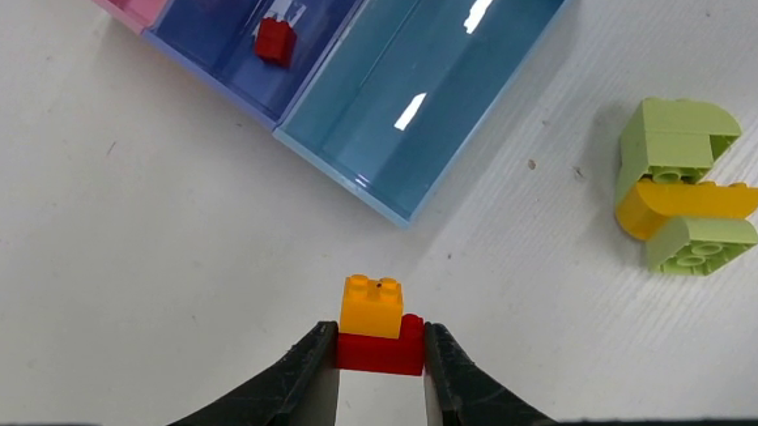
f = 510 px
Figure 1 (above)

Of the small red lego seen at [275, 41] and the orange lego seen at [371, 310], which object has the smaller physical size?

the orange lego

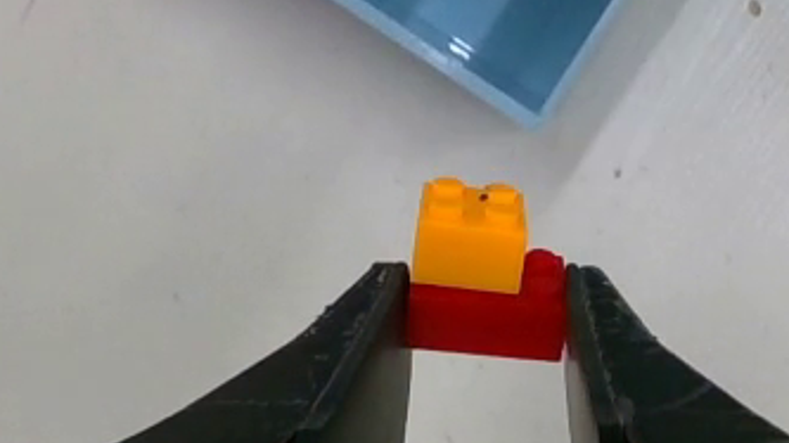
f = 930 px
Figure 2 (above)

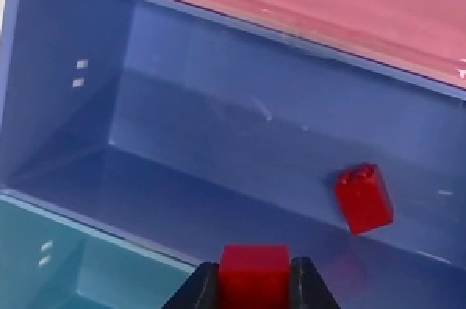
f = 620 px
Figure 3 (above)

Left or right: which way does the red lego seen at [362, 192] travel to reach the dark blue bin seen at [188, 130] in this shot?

left

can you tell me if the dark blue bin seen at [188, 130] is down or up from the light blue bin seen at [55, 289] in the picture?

up

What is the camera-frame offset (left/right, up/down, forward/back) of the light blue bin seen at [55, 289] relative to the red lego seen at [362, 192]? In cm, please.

left 12.7 centimetres, down 4.2 centimetres, forward 3.7 centimetres

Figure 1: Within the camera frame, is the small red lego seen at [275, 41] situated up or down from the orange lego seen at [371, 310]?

up

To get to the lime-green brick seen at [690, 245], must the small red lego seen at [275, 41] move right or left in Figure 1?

right

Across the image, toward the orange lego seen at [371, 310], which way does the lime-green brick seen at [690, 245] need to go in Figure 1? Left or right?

left

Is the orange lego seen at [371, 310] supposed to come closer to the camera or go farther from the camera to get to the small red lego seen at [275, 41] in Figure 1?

farther

